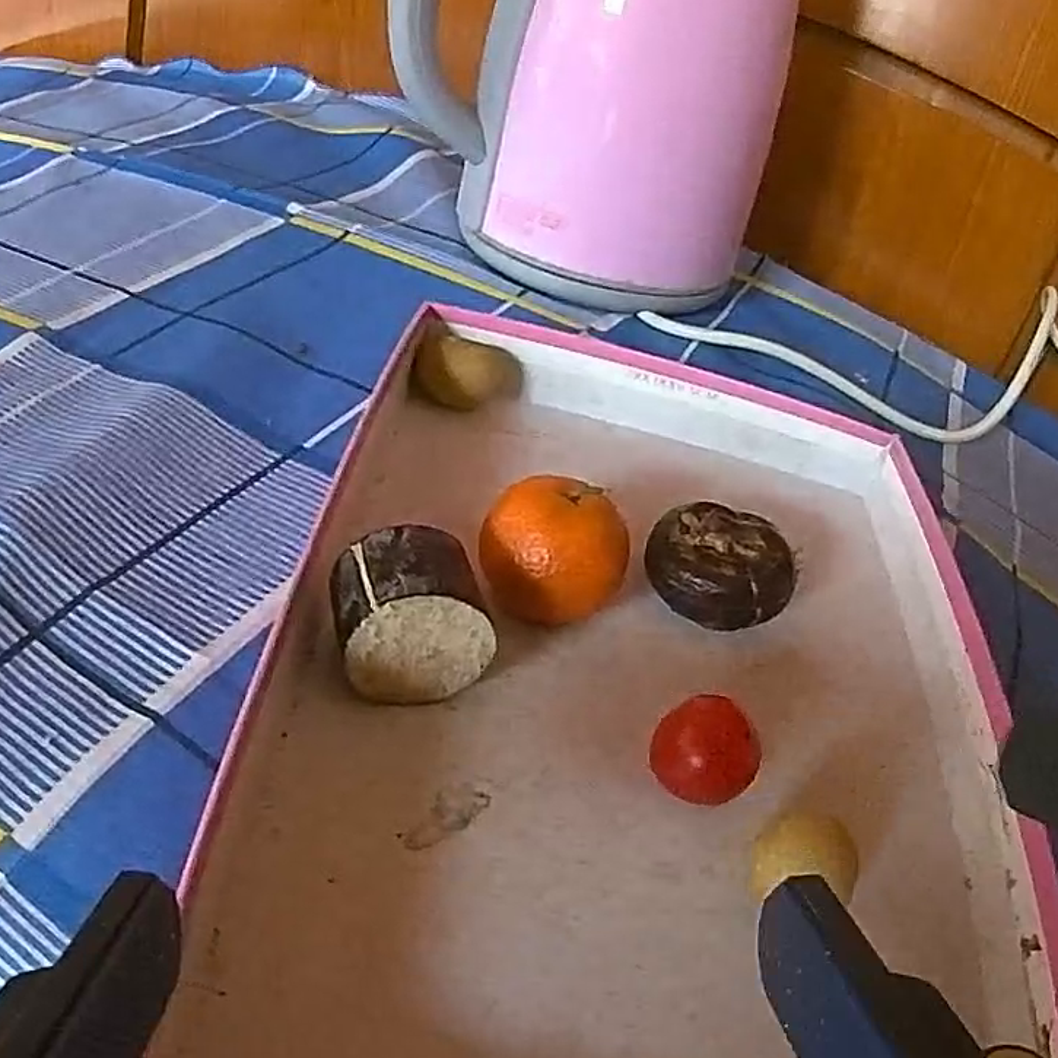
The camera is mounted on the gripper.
Would a 6 centimetres slot accommodate the red tomato widthwise? Yes
Which lies at the greater depth: the pink kettle or the dark round fruit at (x=721, y=565)? The pink kettle
What's the distance between the dark round fruit at (x=721, y=565) and the red tomato at (x=705, y=743)? Give it in cm. A rough figure will do. Spell it out. Seven centimetres
